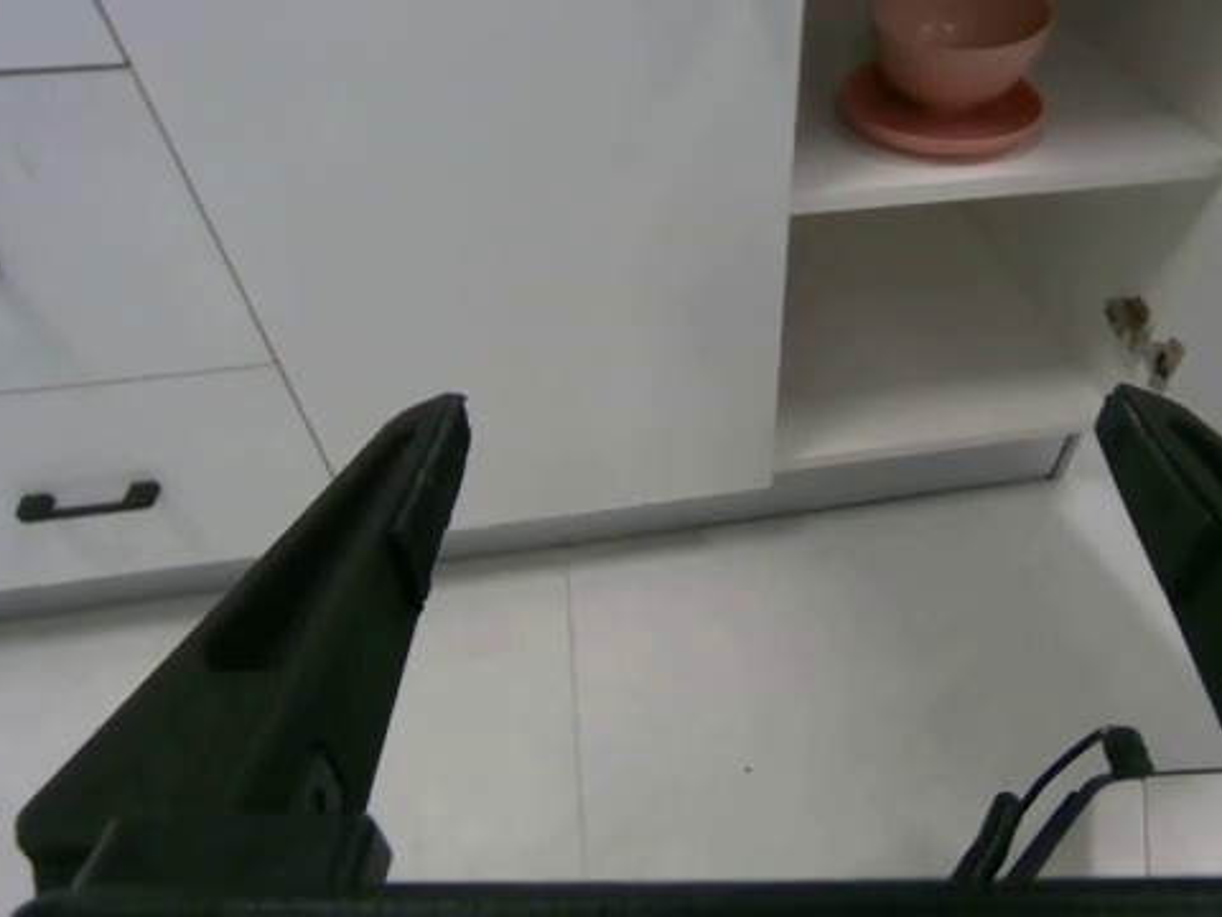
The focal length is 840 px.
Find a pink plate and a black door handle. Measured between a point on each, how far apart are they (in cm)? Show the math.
Pink plate: pixel (991, 128), depth: about 68.6 cm
Black door handle: pixel (34, 510), depth: about 68.3 cm
Offset across the image: about 84.3 cm
Depth offset = 68.6 - 68.3 = 0.3 cm
Total distance = sqrt(offset across the image^2 + depth offset^2) = sqrt(84.3^2 + 0.3^2) = 84.3 cm
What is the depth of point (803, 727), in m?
0.787
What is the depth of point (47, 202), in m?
0.530
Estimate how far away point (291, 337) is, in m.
0.626
